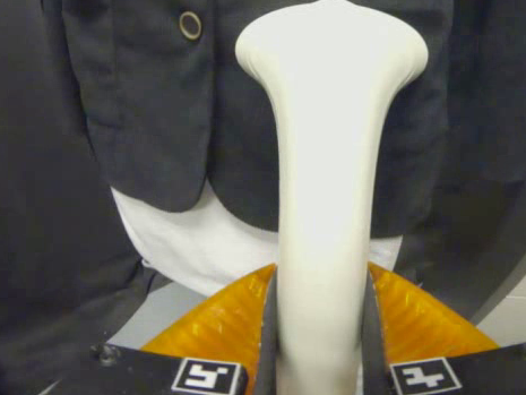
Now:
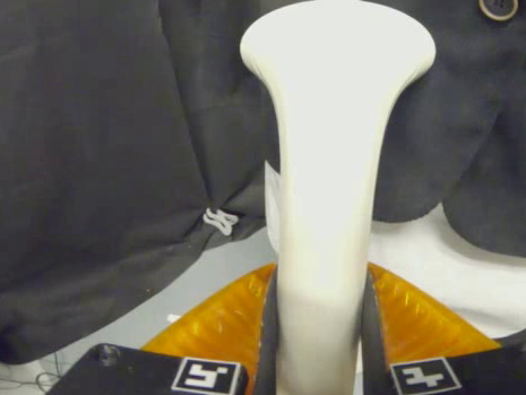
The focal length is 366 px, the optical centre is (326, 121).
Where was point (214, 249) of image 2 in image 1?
[157, 291]
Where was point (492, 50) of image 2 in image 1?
[195, 62]
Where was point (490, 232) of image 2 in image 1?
[260, 213]
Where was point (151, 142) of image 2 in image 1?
[73, 192]
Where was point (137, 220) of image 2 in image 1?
[80, 268]
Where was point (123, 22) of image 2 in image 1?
[29, 85]
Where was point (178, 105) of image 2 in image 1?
[90, 156]
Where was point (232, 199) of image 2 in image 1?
hidden
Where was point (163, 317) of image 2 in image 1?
hidden
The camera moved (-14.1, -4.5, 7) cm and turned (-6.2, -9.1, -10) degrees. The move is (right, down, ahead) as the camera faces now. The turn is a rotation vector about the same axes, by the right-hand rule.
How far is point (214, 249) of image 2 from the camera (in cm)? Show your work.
Same point in image 1: (157, 291)
Lens distortion: too large to triangulate
Depth by eye ≈ 135.2 cm
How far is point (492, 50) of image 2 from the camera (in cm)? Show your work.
Same point in image 1: (195, 62)
Lens distortion: too large to triangulate
Depth by eye ≈ 19.1 cm
